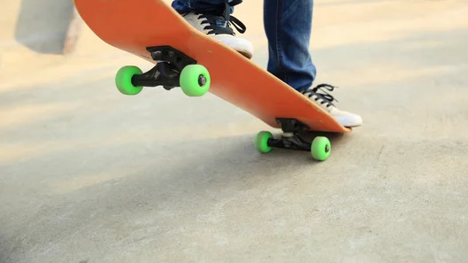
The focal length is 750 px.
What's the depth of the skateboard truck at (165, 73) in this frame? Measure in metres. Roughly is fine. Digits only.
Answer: 1.5
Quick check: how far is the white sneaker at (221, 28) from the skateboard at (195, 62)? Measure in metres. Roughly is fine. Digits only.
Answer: 0.1
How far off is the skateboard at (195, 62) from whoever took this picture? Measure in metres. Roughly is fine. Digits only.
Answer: 1.5
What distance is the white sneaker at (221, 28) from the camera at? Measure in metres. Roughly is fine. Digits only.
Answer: 1.6
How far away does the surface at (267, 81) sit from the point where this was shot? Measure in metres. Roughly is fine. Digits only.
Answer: 1.6
